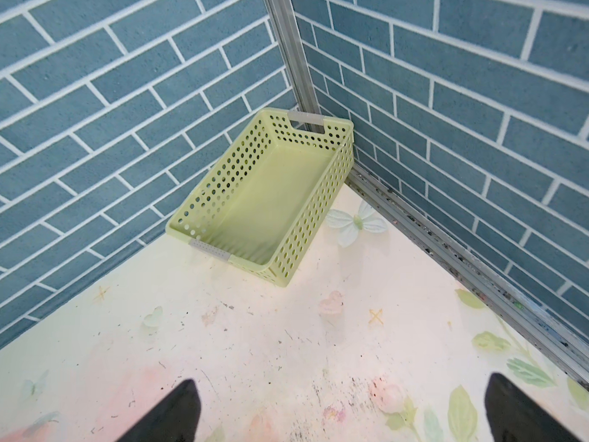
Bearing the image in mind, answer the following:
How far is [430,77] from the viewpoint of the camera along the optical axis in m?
0.31

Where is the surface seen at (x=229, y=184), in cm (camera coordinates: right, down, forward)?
(-12.0, -6.5, 58.1)

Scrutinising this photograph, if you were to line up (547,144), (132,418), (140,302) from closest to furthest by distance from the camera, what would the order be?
(547,144) < (132,418) < (140,302)

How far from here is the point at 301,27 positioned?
493mm

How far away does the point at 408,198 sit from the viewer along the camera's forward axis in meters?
0.51

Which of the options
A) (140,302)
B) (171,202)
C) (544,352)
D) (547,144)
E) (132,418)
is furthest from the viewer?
(171,202)

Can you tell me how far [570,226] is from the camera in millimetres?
253

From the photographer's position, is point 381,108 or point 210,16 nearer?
point 381,108

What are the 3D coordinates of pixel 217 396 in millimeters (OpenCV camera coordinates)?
(-101, 223, 409)

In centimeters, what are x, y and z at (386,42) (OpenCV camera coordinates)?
(11.3, -20.2, 33.6)

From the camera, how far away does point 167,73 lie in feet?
1.58

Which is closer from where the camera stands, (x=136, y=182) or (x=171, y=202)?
(x=136, y=182)

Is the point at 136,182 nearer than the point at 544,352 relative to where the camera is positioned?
No

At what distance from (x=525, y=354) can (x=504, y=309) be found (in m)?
0.06

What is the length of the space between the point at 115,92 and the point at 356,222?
0.41m

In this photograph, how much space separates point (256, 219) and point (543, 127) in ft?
1.46

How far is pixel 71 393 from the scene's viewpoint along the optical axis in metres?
0.49

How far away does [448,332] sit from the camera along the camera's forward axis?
0.35m

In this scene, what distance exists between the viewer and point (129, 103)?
0.48 m

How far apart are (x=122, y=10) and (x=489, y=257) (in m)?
0.61

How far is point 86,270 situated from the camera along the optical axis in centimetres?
61.1

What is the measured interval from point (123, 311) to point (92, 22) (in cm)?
40.6

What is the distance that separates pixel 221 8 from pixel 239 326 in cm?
46.0
